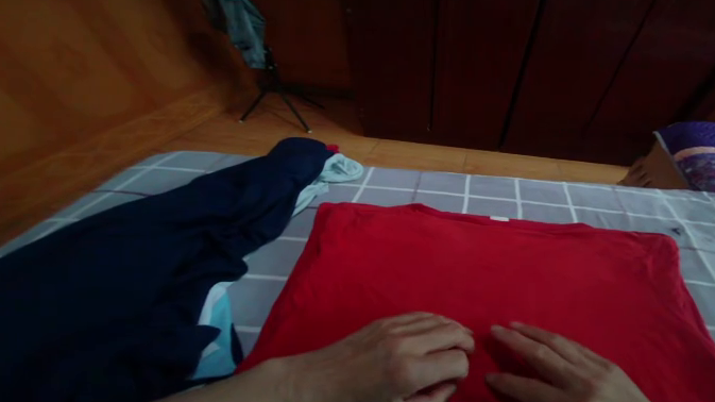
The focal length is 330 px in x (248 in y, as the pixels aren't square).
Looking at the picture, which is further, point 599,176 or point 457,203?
point 599,176

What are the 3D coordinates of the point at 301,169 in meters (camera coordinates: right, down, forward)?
(-0.068, -0.055, 0.467)

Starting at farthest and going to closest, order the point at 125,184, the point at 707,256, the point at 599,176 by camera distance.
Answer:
the point at 599,176 > the point at 125,184 > the point at 707,256

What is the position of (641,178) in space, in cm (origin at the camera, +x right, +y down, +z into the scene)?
(94.5, -9.6, 90.6)

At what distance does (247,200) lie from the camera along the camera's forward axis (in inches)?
16.60

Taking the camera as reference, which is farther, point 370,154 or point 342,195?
point 370,154

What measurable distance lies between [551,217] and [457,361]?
0.26 meters

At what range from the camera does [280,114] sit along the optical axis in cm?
213.4

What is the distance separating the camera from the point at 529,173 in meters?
1.46

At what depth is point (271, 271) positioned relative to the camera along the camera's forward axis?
0.40 m

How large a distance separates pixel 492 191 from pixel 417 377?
0.31 metres

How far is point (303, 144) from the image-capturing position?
1.717 feet

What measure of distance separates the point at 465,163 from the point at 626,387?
4.828 feet

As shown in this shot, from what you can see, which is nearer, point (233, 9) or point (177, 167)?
point (177, 167)

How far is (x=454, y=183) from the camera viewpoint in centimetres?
46.7

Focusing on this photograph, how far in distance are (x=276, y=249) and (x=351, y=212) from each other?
95 millimetres

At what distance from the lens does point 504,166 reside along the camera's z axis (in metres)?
1.54

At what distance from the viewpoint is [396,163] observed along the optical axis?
1.74 metres

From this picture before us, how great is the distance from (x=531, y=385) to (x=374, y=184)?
351 mm

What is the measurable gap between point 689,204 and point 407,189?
1.348 feet

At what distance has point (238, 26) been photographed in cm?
148.6

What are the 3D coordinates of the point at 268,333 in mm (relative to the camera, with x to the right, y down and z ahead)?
(-69, 147, 330)

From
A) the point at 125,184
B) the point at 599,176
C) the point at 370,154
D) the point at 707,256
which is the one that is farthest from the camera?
the point at 370,154
